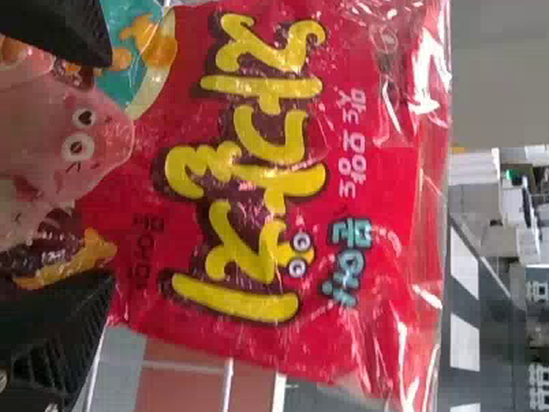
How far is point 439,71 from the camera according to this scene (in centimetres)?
22.3

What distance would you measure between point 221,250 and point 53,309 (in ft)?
0.190

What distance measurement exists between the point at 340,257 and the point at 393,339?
37 mm

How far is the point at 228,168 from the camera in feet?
0.617

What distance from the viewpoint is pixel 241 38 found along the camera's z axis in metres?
0.210

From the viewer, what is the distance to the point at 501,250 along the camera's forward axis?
7.354m

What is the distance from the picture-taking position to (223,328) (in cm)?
19.0

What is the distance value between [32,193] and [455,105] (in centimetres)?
177.8

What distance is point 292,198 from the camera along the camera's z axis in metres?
0.189

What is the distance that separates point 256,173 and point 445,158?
88mm

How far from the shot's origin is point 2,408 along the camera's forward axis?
12.2 centimetres

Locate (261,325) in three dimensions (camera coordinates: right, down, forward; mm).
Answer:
(-4, 41, 189)

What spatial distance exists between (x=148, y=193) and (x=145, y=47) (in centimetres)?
6.4

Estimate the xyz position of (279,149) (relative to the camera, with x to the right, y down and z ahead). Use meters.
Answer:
(0.002, -0.020, 0.192)

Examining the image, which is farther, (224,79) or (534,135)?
(534,135)

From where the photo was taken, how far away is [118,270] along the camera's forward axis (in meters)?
0.193

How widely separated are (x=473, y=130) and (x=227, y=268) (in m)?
1.910

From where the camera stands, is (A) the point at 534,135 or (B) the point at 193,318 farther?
(A) the point at 534,135

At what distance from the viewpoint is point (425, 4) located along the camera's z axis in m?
0.229

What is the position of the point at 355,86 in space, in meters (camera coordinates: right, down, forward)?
(0.031, -0.046, 0.204)

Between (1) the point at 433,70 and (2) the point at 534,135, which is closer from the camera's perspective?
(1) the point at 433,70
